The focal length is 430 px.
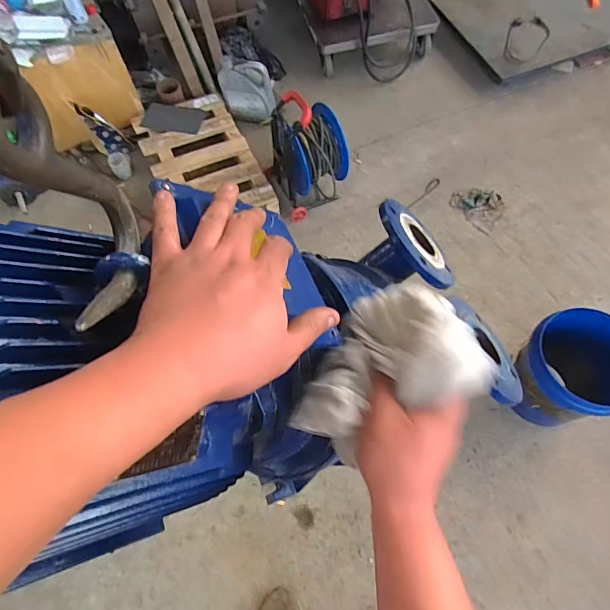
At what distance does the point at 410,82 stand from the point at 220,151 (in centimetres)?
109.0

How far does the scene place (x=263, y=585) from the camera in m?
1.307

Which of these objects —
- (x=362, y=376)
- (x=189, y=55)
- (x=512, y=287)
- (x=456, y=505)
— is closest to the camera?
(x=362, y=376)

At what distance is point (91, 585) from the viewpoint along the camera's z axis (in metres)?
1.352

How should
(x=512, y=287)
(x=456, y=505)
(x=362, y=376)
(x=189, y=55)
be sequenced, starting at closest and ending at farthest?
(x=362, y=376) → (x=456, y=505) → (x=512, y=287) → (x=189, y=55)

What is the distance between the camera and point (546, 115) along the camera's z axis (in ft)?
7.447

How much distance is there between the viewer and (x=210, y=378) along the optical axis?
0.808 feet

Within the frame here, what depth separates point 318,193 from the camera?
1947 mm

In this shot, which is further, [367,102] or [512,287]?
[367,102]

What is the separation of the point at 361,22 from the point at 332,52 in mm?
242

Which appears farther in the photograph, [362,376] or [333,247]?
[333,247]

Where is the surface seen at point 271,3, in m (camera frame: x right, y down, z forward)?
(-0.174, -1.570, 2.243)

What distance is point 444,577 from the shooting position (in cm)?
33.8

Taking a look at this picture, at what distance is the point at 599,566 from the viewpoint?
1379mm

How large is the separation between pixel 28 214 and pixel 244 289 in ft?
6.939

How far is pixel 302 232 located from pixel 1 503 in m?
1.727

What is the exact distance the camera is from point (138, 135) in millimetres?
2105

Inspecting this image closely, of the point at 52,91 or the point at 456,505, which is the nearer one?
the point at 456,505

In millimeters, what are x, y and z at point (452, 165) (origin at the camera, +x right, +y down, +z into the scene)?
(715, -678, 2086)

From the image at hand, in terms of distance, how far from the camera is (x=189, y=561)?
1.348 m

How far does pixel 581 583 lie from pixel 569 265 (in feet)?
3.940

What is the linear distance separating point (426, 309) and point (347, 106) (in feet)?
6.991

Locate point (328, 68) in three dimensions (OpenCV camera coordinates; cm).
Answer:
(12.3, -126.3, 230.0)
